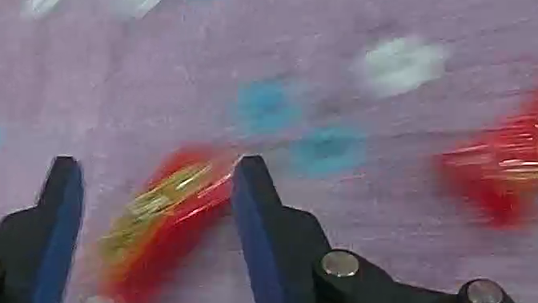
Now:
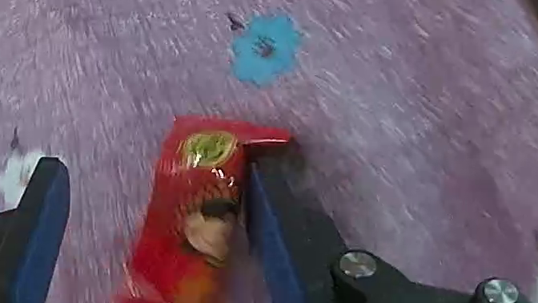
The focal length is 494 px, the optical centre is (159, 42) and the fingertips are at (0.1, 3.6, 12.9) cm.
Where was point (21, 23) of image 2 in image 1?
out of view
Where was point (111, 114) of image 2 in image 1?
[488, 18]
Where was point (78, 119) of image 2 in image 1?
[463, 15]
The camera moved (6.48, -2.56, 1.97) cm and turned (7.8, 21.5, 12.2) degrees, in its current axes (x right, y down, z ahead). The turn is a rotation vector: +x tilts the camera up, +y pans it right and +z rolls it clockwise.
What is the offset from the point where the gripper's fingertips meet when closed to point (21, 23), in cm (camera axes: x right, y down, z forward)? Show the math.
In image 1: out of view, so can't triangulate
Depth: about 18.6 cm
Right of the camera = (x - centre x) * depth / focal length = (21 - 159) * 18.6 / 494 = -5.2 cm
Down from the camera = (y - centre y) * depth / focal length = (23 - 42) * 18.6 / 494 = -0.7 cm
From the fingertips = (right, down, depth) - fingertips = (-5.2, -0.7, 18.6) - (0.1, 3.6, 12.9) = (-5.3, -4.3, 5.7) cm
Between the fingers? no
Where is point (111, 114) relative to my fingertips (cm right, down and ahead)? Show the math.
In image 1: (488, 18)
Lens distortion: too large to triangulate
Depth: about 15.1 cm
Right of the camera = (x - centre x) * depth / focal length = (111 - 159) * 15.1 / 494 = -1.5 cm
Down from the camera = (y - centre y) * depth / focal length = (114 - 42) * 15.1 / 494 = 2.2 cm
From the fingertips = (right, down, depth) - fingertips = (-1.5, 2.2, 15.1) - (0.1, 3.6, 12.9) = (-1.6, -1.4, 2.2) cm
Between the fingers? no
